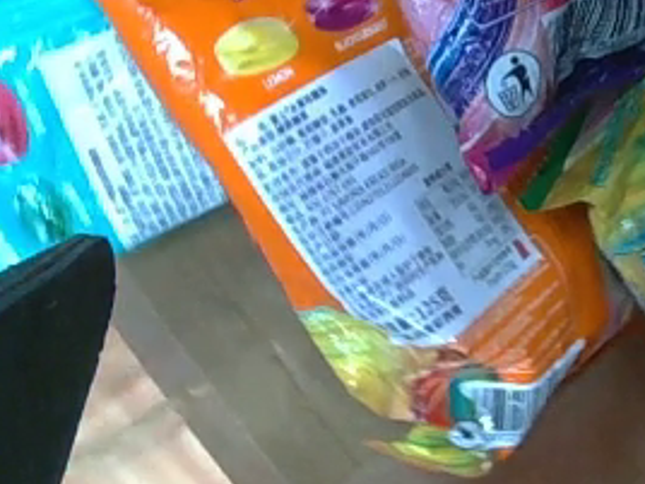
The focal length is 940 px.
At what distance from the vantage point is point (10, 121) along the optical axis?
20.4 cm

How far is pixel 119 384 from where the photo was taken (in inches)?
9.93

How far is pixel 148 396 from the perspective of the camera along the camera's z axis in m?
0.26

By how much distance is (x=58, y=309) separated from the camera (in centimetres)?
13.6

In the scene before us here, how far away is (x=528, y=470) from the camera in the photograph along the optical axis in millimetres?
283

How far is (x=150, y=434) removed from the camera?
0.840 feet

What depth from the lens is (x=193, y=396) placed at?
257mm

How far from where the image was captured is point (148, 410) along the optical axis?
10.05 inches

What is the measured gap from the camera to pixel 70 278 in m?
0.14
